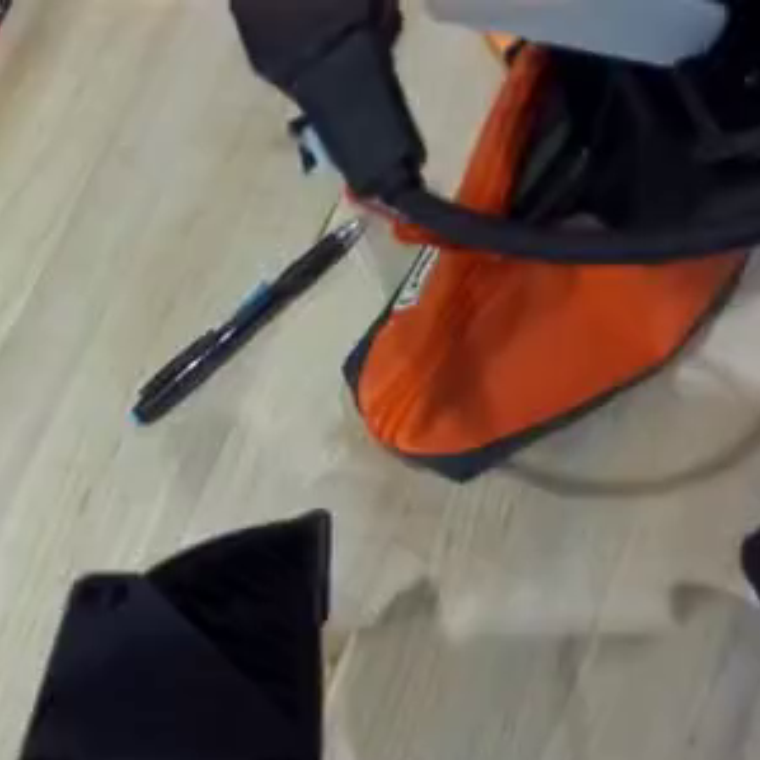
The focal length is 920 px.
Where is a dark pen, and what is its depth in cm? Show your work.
Location: (250, 321)
Edge pixels: (133, 418), (359, 224)
Size in pixels = √((359 - 133)² + (418 - 224)²) = 298 px
Actual size ≈ 14.1 cm
Depth = focal length × actual size / size in pixels = 920 × 14.1 / 298 = 43.5 cm
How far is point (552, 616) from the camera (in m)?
0.377
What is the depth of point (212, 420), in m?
0.437
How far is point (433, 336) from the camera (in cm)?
33.5
